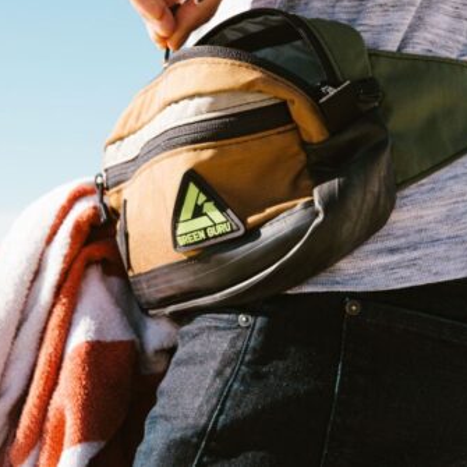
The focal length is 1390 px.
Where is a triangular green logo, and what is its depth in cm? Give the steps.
Position in the image: (201, 215)
Edges: (183, 176), (215, 241)
Apparent size = sqrt((215 - 183)**2 + (241 - 176)**2) = 72 px
Real size ~ 5.2 cm
Distance = focal length * real size / apparent size = 1390 * 5.2 / 72 = 100.4 cm
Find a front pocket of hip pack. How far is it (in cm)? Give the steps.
Position in the image: (216, 184)
Edges: (124, 225), (300, 138)
Apparent size = sqrt((300 - 124)**2 + (225 - 138)**2) = 196 px
Real size ~ 14.0 cm
Distance = focal length * real size / apparent size = 1390 * 14.0 / 196 = 99.3 cm
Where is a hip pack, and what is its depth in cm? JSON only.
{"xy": [275, 154], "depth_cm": 99.1}
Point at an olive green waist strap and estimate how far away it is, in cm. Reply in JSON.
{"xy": [445, 109], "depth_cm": 102.4}
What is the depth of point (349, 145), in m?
0.99
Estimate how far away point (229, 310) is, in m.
0.99
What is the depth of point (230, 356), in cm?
97.1
